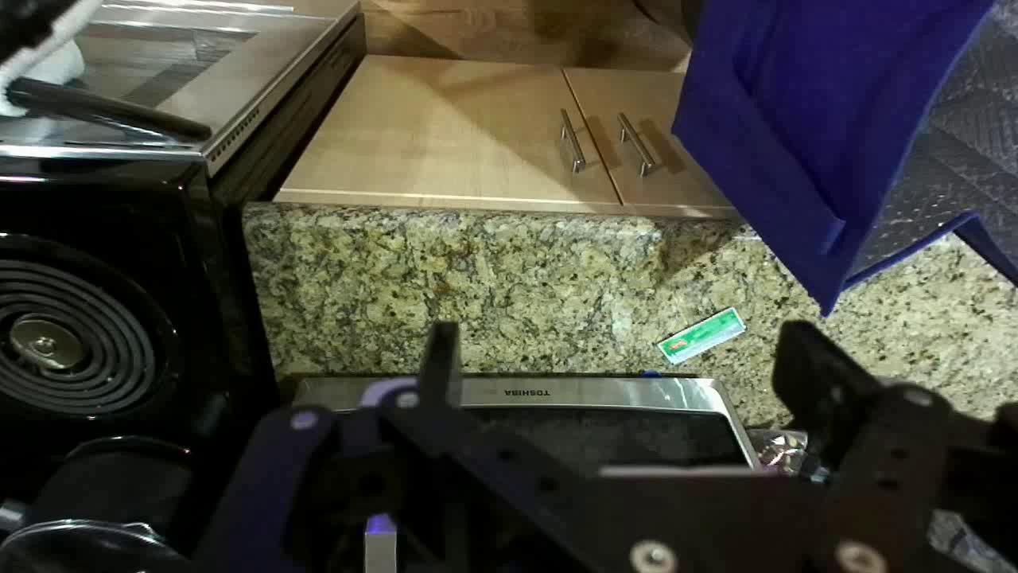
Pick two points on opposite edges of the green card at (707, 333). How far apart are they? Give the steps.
Real size ≈ 9.6 cm
Edge pixels: (664, 355), (740, 318)
Size in the image = √((740 - 664)² + (355 - 318)²) = 85 px
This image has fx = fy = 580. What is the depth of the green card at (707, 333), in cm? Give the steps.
Distance from the camera = focal length × real size / size in the image = 580 × 9.6 / 85 = 65.5 cm
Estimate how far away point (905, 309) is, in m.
0.67
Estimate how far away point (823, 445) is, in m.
0.14
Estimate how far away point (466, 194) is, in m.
0.70
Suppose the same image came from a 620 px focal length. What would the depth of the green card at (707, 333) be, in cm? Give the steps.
Distance from the camera = focal length × real size / size in the image = 620 × 9.6 / 85 = 70.0 cm
